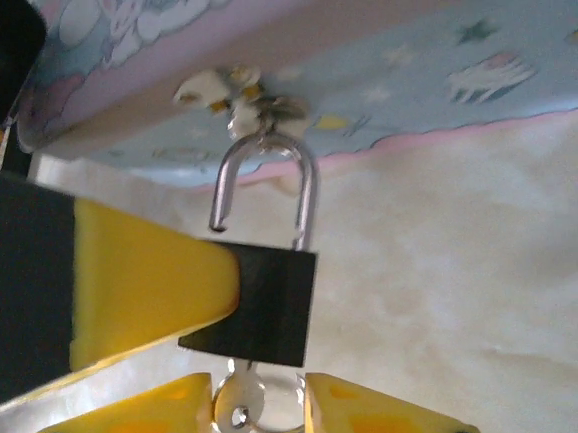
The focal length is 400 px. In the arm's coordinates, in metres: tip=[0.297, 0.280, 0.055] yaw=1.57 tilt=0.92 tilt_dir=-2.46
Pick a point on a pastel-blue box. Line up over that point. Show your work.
Pastel-blue box: pixel (388, 90)
Spot straight below the gripper: (347, 375)
Error right in the picture ≈ 0.033 m
Error up in the picture ≈ 0.070 m
Picture right, in the arm's axes = (cos(yaw), sin(yaw)) = (cos(1.57), sin(1.57)) = (0.001, 1.000)
Picture up, in the arm's axes = (-sin(yaw), cos(yaw)) = (-1.000, 0.001)
Move = error right * picture right + error up * picture up = 0.033 * (0.001, 1.000) + 0.070 * (-1.000, 0.001) = (-0.070, 0.033) m
Goal = tip + move = (0.297, 0.280) + (-0.070, 0.033) = (0.227, 0.313) m
Distance to move = sqrt((-0.070)^2 + 0.033^2) = 0.077 m
Lined up before the move (within 0.02 m)? 0.077 >= 0.02, so no
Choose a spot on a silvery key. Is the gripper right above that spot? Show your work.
Silvery key: pixel (236, 405)
Spot straight below the gripper: (347, 375)
Error right in the picture ≈ -0.009 m
Error up in the picture ≈ -0.004 m
Picture right, in the arm's axes = (cos(yaw), sin(yaw)) = (cos(1.57), sin(1.57)) = (0.001, 1.000)
Picture up, in the arm's axes = (-sin(yaw), cos(yaw)) = (-1.000, 0.001)
Move = error right * picture right + error up * picture up = -0.009 * (0.001, 1.000) + (-0.004) * (-1.000, 0.001) = (0.004, -0.009) m
Goal = tip + move = (0.297, 0.280) + (0.004, -0.009) = (0.301, 0.271) m
Distance to move = sqrt(0.004^2 + (-0.009)^2) = 0.010 m
Lined up (within 0.02 m)? 0.010 < 0.02, so yes
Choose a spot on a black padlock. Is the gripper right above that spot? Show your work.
Black padlock: pixel (260, 305)
Spot straight below the gripper: (347, 375)
Error right in the picture ≈ 0.000 m
Error up in the picture ≈ 0.020 m
Picture right, in the arm's axes = (cos(yaw), sin(yaw)) = (cos(1.57), sin(1.57)) = (0.001, 1.000)
Picture up, in the arm's axes = (-sin(yaw), cos(yaw)) = (-1.000, 0.001)
Move = error right * picture right + error up * picture up = 0.000 * (0.001, 1.000) + 0.020 * (-1.000, 0.001) = (-0.020, 0.000) m
Goal = tip + move = (0.297, 0.280) + (-0.020, 0.000) = (0.277, 0.280) m
Distance to move = sqrt((-0.020)^2 + 0.000^2) = 0.02000 m
Lined up (within 0.02 m)? 0.02000 >= 0.02, so no
